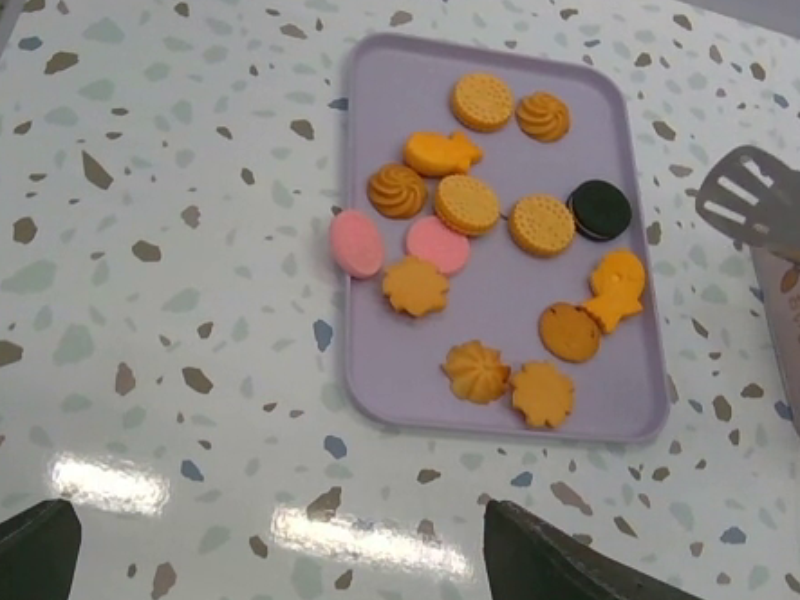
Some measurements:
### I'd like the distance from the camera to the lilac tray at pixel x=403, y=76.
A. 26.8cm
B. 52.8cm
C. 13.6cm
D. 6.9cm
B

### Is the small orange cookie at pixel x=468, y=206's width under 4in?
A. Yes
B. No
A

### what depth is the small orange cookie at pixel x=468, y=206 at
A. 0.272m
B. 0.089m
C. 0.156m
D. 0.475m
D

